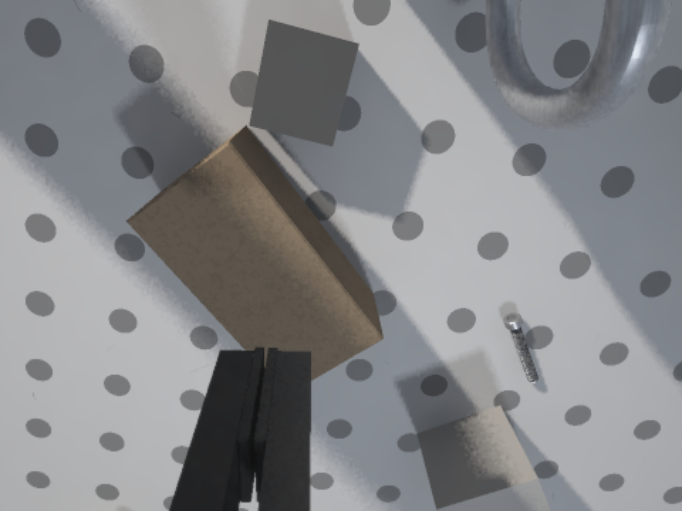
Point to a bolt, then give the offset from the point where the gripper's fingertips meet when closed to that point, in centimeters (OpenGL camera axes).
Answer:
[520, 345], offset (9.9, -1.0, -9.8)

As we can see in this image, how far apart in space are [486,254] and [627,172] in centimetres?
6.1

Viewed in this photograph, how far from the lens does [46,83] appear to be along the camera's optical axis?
169mm

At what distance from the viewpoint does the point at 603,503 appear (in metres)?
0.265

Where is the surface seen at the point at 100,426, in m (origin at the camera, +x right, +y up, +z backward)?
(-0.123, -0.088, -0.233)

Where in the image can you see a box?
(260, 257)

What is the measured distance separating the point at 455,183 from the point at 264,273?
0.085 meters

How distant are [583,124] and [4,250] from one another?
8.58 inches

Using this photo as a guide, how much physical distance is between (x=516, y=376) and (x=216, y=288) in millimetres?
151

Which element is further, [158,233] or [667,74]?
[667,74]

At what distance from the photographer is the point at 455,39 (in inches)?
6.70

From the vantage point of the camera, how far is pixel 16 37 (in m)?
0.162

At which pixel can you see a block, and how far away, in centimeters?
(301,83), 15.4 centimeters

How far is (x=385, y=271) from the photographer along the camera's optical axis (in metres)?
0.205

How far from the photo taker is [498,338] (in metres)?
0.221

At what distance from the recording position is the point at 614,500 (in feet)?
0.868

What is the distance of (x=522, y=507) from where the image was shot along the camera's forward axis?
0.202 metres

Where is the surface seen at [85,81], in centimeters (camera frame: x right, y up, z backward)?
(-9.5, 6.5, -16.9)
